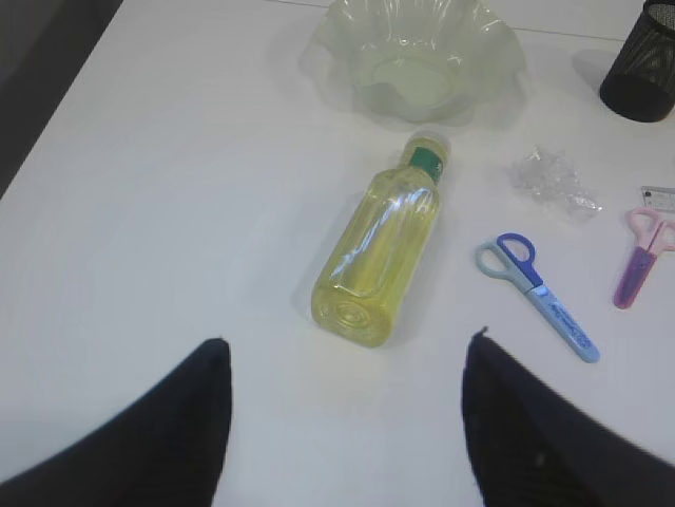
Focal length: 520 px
if the hand moves 60 centimetres straight ahead, does it still fall short of the pink scissors seen at [652, 240]
[A] No
[B] Yes
[A]
From the wrist camera, does the pink scissors seen at [652, 240] show up left or right of the gripper?
[A] left
[B] right
[B]
Distance from the jaw tips to the bottle seen at [369, 269] along the approach axis?
[A] 14 centimetres
[B] 23 centimetres
[B]
How far away along the pointing direction is the blue scissors seen at [519, 271] from the gripper fingertips?
[A] 13 centimetres
[B] 29 centimetres
[C] 63 centimetres
[B]
Give the lateral move that would center the gripper on the blue scissors seen at [519, 271].
[A] left: 15 centimetres
[B] right: 15 centimetres
[B]
